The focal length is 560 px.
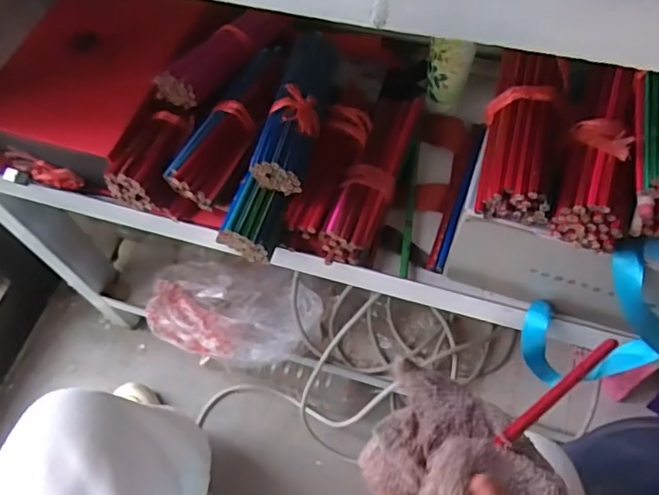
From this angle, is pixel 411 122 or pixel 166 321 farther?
pixel 166 321

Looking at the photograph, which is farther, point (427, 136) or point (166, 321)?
point (166, 321)

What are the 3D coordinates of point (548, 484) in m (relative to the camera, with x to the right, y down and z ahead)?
(0.107, 0.116, 0.274)

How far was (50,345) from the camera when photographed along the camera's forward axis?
1008 millimetres

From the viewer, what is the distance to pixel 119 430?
0.46m

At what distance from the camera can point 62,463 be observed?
423 mm

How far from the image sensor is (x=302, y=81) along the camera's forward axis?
543mm

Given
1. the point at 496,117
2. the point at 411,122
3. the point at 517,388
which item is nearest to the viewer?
the point at 496,117

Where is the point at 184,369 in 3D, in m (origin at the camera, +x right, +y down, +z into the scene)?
(-0.254, 0.215, 0.985)

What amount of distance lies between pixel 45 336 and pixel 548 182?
0.94m

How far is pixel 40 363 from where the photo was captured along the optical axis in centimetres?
99.1

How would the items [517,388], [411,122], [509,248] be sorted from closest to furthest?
1. [509,248]
2. [411,122]
3. [517,388]

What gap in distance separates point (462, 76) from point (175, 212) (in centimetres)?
31.2

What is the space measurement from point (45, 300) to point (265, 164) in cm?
75.1

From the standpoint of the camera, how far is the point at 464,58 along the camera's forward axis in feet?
1.79

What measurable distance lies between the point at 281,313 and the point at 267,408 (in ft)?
0.72

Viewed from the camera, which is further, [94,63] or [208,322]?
[208,322]

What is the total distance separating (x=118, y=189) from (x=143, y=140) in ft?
0.17

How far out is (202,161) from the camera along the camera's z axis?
0.51 meters

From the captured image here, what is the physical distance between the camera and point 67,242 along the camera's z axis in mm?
773

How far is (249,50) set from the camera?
1.868ft

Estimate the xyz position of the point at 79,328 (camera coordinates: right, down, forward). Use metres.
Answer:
(-0.454, 0.147, 1.018)

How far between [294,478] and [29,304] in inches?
22.02
